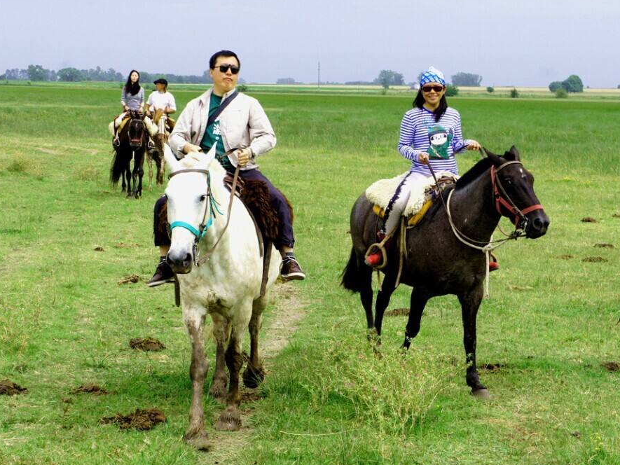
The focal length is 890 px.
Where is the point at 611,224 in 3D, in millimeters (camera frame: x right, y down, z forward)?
(5573, -151, 16538)

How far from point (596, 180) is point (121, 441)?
64.8 feet

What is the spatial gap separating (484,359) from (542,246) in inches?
251

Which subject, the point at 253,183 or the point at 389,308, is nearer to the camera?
the point at 253,183

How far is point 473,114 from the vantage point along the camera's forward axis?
62.9 m

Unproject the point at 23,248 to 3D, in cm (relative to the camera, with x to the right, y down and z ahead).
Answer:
(-421, 24, 1298)

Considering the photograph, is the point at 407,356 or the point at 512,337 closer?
the point at 407,356

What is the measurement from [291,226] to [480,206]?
153 centimetres

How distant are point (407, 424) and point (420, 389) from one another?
315 millimetres

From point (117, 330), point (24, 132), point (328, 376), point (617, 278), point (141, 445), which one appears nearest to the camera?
point (141, 445)

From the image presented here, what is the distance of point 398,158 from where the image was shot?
28.7 metres

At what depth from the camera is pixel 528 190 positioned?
22.4 ft

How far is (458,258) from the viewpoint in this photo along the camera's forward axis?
7.33 metres

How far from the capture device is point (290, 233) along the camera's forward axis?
700cm

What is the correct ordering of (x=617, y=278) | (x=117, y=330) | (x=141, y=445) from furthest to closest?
(x=617, y=278) > (x=117, y=330) > (x=141, y=445)

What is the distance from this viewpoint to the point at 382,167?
26066 mm

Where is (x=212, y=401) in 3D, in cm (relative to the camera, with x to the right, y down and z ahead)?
(-74, 129, 681)

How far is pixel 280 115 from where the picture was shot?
57187mm

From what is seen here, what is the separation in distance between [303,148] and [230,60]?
1037 inches

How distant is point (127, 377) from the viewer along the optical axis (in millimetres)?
7431

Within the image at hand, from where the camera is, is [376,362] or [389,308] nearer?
[376,362]

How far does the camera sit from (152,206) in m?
17.6

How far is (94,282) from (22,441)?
519cm
